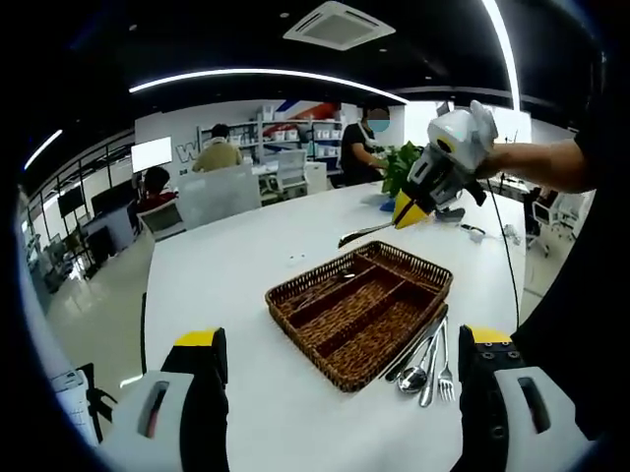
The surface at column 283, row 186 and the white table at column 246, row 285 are 2.59 m apart.
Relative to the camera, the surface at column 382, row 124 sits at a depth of 1.48 m.
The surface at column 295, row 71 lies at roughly 3.12 m from the camera.
